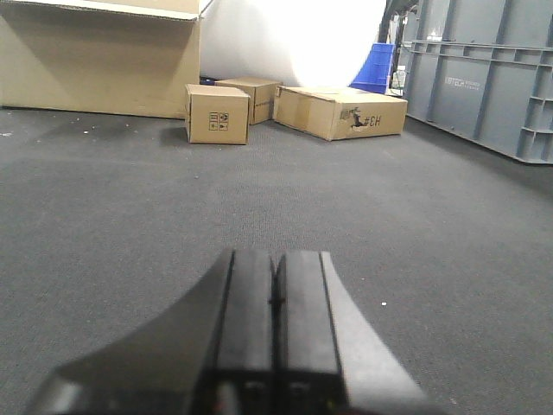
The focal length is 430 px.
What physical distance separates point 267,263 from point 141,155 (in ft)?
2.108

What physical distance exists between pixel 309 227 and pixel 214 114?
377 mm

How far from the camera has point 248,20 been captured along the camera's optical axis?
108.4 cm

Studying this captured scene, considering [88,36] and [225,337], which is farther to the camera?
[88,36]

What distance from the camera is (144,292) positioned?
1.172 feet

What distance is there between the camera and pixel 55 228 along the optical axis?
17.74 inches

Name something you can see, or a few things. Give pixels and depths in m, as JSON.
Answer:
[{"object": "large cardboard carton", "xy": [103, 60], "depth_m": 0.941}]

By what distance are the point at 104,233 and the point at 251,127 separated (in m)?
0.589

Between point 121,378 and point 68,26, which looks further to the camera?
point 68,26

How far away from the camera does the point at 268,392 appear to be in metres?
0.073

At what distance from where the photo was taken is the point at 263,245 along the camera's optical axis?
0.454 m

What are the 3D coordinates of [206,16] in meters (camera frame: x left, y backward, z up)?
(0.159, -1.145, 0.457)

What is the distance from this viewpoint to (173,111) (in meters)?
0.997

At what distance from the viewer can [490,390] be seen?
0.942ft

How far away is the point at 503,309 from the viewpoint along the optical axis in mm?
379

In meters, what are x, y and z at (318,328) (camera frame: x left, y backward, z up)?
(-0.010, -0.086, -0.028)

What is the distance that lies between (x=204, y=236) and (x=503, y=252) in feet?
1.095

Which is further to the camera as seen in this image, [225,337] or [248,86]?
[248,86]
